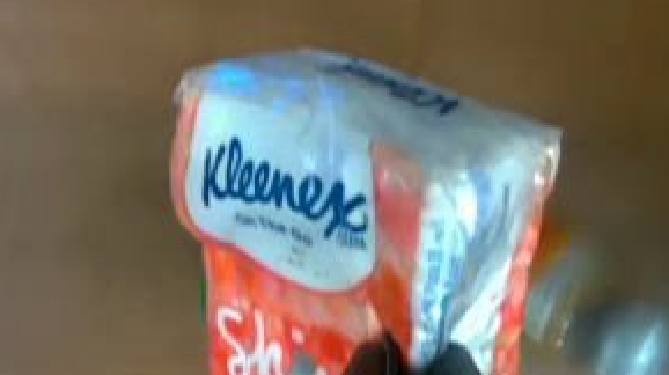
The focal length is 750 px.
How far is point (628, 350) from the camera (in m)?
0.43
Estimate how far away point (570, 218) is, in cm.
41.9
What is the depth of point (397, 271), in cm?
9.6
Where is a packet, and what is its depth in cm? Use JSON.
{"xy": [362, 184], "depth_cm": 9.7}
